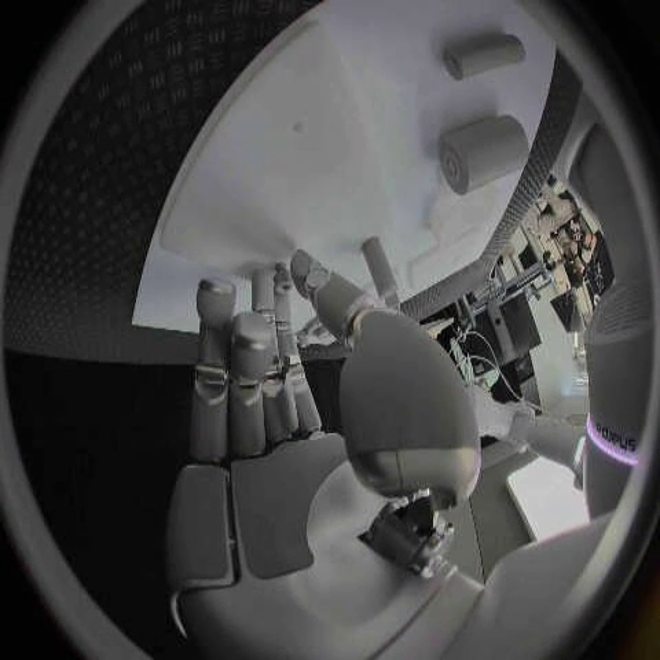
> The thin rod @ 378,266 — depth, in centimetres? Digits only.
13.2
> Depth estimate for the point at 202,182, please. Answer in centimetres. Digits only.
6.1
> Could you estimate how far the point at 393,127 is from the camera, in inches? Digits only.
2.7
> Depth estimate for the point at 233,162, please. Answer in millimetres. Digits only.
61
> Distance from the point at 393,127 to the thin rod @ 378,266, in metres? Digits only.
0.077
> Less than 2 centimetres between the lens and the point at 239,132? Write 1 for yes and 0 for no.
0
